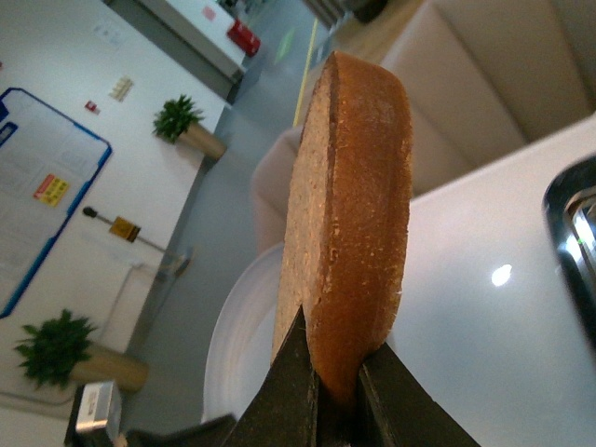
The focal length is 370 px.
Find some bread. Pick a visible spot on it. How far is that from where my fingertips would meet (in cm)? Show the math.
Where the fingertips would meet: at (327, 311), depth: about 10.0 cm
Bread: at (350, 186), depth: about 7.4 cm
Forward = object depth - fingertip depth = 7.4 - 10.0 = -2.6 cm
Right of the fingertips: about 0.3 cm
Down from the fingertips: about -3.1 cm
Distance = sqrt(forward^2 + right^2 + down^2) = sqrt((-2.6)^2 + 0.3^2 + (-3.1)^2) = 4.1 cm
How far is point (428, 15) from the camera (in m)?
0.699
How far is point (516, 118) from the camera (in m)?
0.756
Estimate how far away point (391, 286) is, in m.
0.075
